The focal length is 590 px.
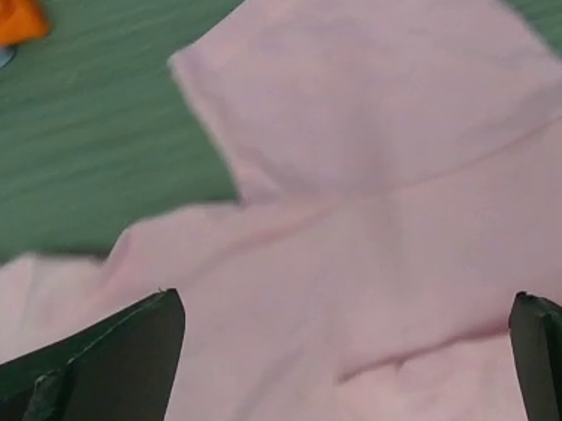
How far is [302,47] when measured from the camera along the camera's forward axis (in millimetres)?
364

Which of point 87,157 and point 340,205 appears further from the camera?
point 87,157

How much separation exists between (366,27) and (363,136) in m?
0.066

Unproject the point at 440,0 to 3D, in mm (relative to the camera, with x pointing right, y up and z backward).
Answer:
(94, 124, -340)

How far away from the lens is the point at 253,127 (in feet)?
1.217

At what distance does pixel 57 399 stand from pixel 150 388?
39 millimetres

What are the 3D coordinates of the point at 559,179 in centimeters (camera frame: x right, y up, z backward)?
(15.6, 1.8, -31.3)

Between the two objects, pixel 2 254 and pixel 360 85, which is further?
pixel 2 254

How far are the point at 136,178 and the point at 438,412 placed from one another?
241 millimetres

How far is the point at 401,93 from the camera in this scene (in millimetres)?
344

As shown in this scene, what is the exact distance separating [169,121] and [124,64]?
50 mm

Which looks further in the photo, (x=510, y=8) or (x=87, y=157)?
(x=87, y=157)

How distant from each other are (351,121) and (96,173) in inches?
6.89

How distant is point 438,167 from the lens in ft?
1.104

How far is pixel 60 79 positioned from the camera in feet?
1.374

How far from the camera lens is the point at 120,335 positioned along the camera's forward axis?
0.381 feet

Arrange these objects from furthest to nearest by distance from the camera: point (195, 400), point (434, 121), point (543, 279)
1. point (195, 400)
2. point (434, 121)
3. point (543, 279)

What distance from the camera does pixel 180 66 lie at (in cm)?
39.1

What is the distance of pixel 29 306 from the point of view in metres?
0.413

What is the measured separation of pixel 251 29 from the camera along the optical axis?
374 mm

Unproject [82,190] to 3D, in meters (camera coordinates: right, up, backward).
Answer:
(-0.130, 0.013, -0.409)

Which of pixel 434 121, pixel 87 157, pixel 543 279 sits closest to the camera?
pixel 543 279

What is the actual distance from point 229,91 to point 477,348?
8.59 inches
